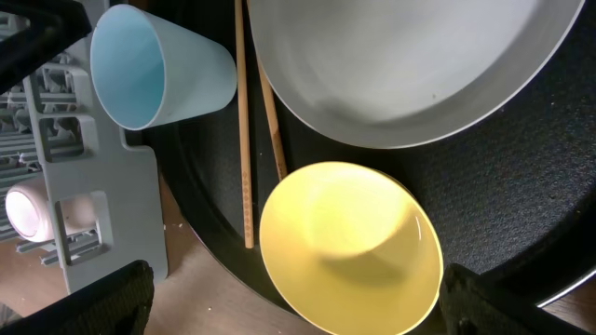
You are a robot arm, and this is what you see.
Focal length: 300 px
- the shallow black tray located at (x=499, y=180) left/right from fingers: right 12.3cm
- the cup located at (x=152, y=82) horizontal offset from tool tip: left 11.2cm
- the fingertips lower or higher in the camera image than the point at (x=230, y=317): higher
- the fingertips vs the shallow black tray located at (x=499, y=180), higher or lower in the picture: lower
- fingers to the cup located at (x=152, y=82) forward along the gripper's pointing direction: 16.7cm
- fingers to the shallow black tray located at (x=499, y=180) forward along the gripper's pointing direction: 9.1cm
